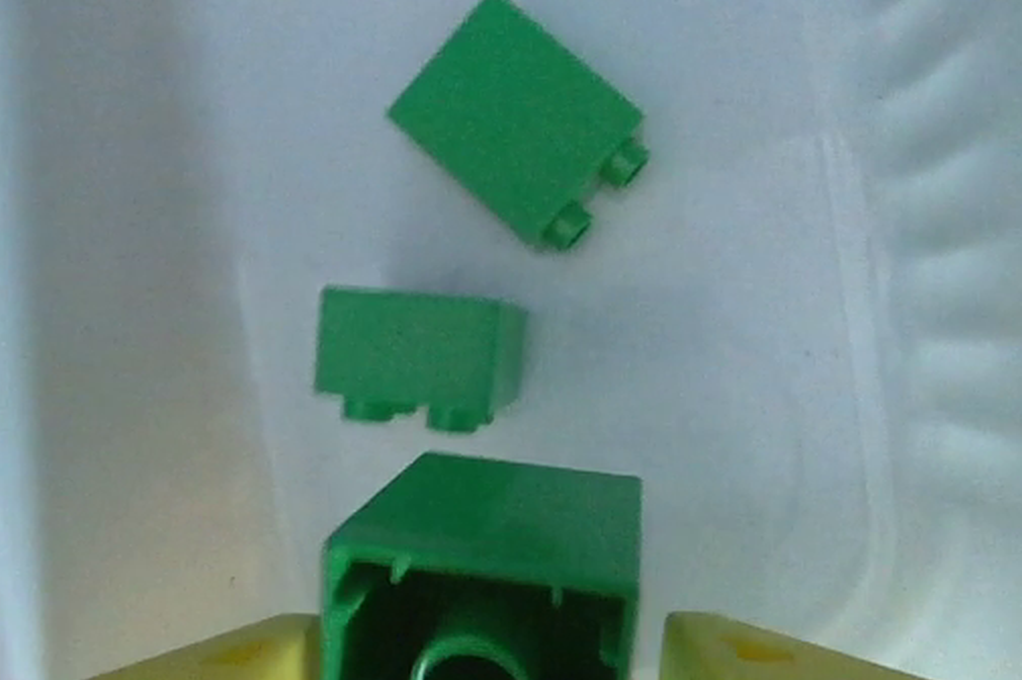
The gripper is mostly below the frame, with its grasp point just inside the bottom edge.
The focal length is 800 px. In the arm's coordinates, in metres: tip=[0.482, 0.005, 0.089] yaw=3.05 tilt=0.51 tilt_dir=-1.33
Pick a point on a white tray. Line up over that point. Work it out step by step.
White tray: pixel (838, 324)
Going straight down, the gripper lands at: (492, 652)
Gap right in the image: about 0.055 m
Gap up in the image: about 0.042 m
Image right, in the arm's axes = (cos(yaw), sin(yaw)) = (cos(3.05), sin(3.05)) = (-0.996, 0.091)
Image up, in the arm's axes = (-sin(yaw), cos(yaw)) = (-0.091, -0.996)
Move = gap right * image right + gap up * image up = 0.055 * (-0.996, 0.091) + 0.042 * (-0.091, -0.996) = (-0.059, -0.037) m
Target = tip + move = (0.482, 0.005) + (-0.059, -0.037) = (0.423, -0.032) m
Length of the move = sqrt((-0.059)^2 + (-0.037)^2) = 0.070 m
Lined up before the move (within 0.02 m)? 0.070 >= 0.02, so no
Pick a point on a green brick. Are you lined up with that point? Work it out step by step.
Green brick: pixel (393, 351)
Going straight down, the gripper lands at: (492, 652)
Gap right in the image: about -0.024 m
Gap up in the image: about 0.037 m
Image right, in the arm's axes = (cos(yaw), sin(yaw)) = (cos(3.05), sin(3.05)) = (-0.996, 0.091)
Image up, in the arm's axes = (-sin(yaw), cos(yaw)) = (-0.091, -0.996)
Move = gap right * image right + gap up * image up = -0.024 * (-0.996, 0.091) + 0.037 * (-0.091, -0.996) = (0.021, -0.039) m
Target = tip + move = (0.482, 0.005) + (0.021, -0.039) = (0.503, -0.034) m
Length of the move = sqrt(0.021^2 + (-0.039)^2) = 0.044 m
Lined up (within 0.02 m)? 0.044 >= 0.02, so no
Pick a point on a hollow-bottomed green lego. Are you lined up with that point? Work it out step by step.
Hollow-bottomed green lego: pixel (488, 547)
Going straight down, the gripper lands at: (492, 652)
Gap right in the image: about 0.001 m
Gap up in the image: about 0.014 m
Image right, in the arm's axes = (cos(yaw), sin(yaw)) = (cos(3.05), sin(3.05)) = (-0.996, 0.091)
Image up, in the arm's axes = (-sin(yaw), cos(yaw)) = (-0.091, -0.996)
Move = gap right * image right + gap up * image up = 0.001 * (-0.996, 0.091) + 0.014 * (-0.091, -0.996) = (-0.002, -0.014) m
Target = tip + move = (0.482, 0.005) + (-0.002, -0.014) = (0.480, -0.009) m
Length of the move = sqrt((-0.002)^2 + (-0.014)^2) = 0.014 m
Lined up (within 0.02 m)? 0.014 < 0.02, so yes
